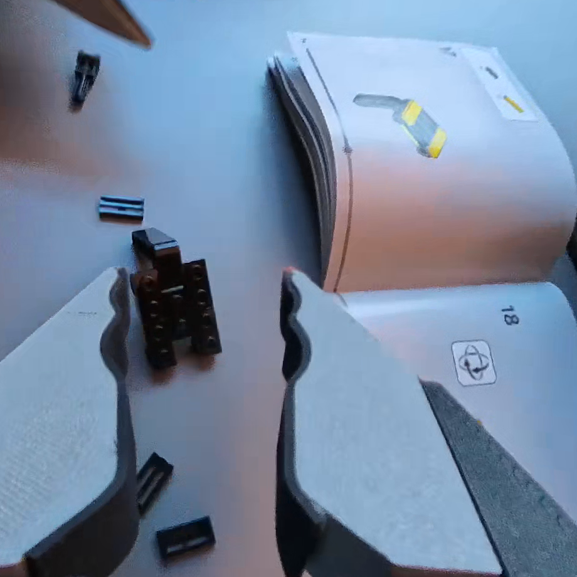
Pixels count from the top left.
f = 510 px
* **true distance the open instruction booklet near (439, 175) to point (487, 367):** 72 mm
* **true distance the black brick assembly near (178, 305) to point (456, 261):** 111 mm
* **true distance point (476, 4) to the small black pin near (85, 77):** 220 mm
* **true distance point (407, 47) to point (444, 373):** 139 mm
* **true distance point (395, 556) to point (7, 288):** 144 mm
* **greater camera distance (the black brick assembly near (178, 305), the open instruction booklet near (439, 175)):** the open instruction booklet
